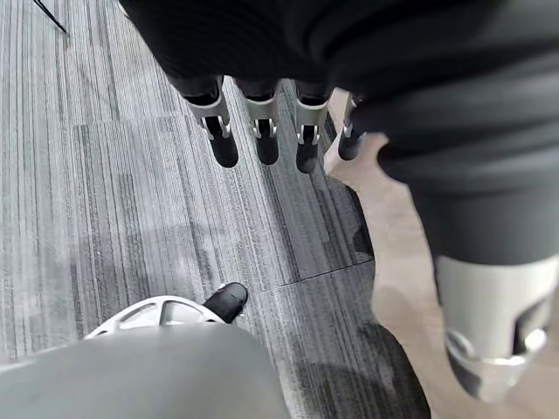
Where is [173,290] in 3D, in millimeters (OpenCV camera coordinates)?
(-243, 156, 567)

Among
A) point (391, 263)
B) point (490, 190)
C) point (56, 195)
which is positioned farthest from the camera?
point (56, 195)

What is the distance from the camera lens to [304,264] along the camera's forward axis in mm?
638

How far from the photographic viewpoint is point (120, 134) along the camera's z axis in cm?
63.8

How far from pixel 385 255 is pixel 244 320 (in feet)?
1.137

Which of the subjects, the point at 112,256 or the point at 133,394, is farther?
the point at 112,256

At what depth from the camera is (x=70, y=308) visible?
521 millimetres

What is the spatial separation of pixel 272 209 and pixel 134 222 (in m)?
0.310

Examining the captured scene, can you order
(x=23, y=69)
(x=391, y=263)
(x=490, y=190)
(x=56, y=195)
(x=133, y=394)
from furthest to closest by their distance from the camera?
(x=23, y=69), (x=56, y=195), (x=391, y=263), (x=133, y=394), (x=490, y=190)

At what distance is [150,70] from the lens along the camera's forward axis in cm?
70.3

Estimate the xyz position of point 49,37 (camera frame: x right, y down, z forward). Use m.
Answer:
(-0.614, -0.467, 0.673)

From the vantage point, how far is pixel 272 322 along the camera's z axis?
1.934 feet

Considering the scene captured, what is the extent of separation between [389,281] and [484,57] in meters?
0.394

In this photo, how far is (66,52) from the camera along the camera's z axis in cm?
67.1

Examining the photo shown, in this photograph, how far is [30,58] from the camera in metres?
0.648

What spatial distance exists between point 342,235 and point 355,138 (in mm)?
534

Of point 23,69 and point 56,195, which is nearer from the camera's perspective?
point 56,195

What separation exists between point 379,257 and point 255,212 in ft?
1.089

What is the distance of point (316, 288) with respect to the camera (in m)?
0.628

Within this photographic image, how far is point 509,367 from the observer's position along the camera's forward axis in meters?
0.068

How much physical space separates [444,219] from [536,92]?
1.09 inches

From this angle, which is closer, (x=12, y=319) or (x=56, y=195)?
(x=12, y=319)

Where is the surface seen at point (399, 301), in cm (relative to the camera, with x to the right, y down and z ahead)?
(16.2, 12.1, 38.1)
